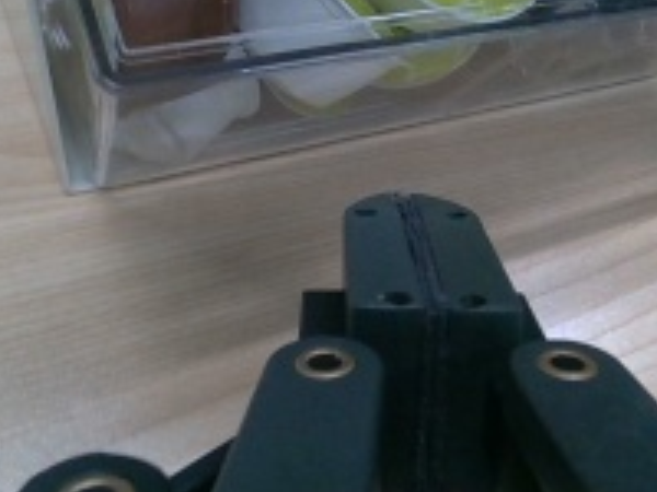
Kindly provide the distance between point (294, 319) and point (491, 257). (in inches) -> 4.4 inches
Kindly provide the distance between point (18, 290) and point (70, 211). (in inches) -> 1.2 inches
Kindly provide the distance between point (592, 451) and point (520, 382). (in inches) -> 0.5 inches
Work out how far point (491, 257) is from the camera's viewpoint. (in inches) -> 4.0 inches
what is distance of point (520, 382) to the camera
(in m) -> 0.074 metres
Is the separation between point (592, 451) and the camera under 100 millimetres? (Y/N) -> Y
